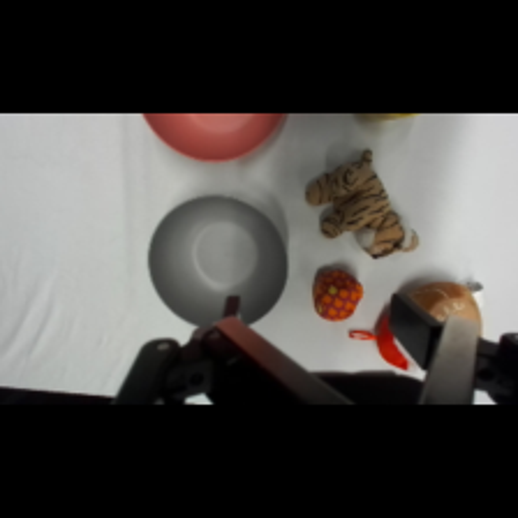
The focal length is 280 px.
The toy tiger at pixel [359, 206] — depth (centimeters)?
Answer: Approximately 31.4 cm.
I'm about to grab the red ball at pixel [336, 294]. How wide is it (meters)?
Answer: Looks like 0.062 m.
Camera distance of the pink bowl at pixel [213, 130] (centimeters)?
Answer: That's 36.4 cm.
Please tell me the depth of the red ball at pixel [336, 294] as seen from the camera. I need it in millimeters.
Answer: I'd estimate 359 mm.
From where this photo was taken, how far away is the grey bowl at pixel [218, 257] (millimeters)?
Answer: Roughly 409 mm.
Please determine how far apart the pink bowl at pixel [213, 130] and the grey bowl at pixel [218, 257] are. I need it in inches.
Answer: ~6.7 in
